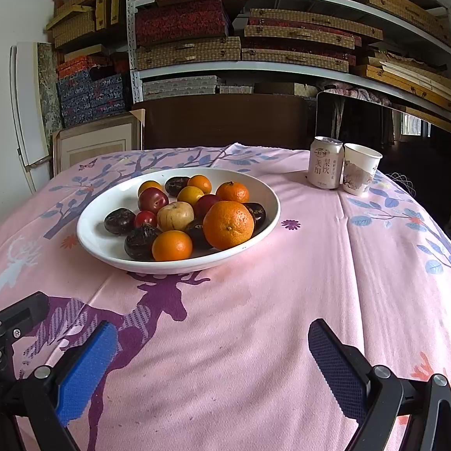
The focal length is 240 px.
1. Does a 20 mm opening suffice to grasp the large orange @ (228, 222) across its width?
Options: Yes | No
No
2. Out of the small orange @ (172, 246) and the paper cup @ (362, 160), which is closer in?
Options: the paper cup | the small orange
the small orange
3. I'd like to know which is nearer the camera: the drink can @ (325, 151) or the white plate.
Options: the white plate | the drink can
the white plate
